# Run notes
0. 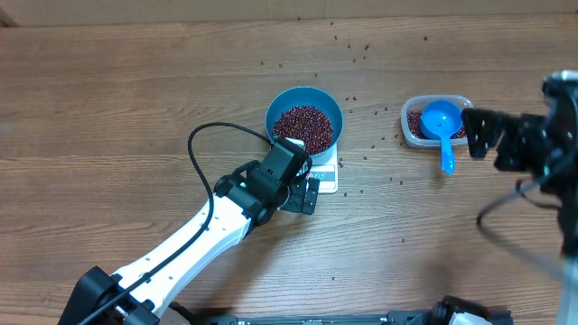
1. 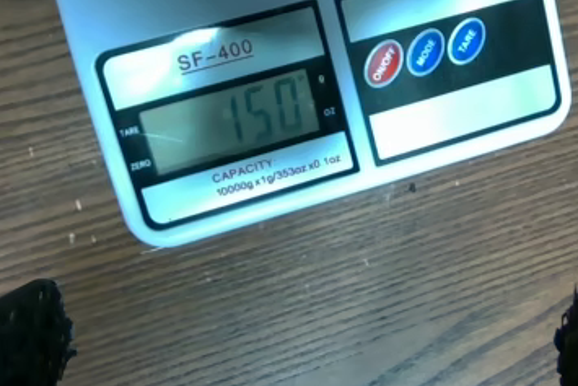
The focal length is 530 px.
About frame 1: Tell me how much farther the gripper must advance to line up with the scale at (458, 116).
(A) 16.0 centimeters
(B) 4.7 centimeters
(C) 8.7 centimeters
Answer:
C
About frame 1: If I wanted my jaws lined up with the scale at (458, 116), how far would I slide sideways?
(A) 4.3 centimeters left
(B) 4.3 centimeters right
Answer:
B
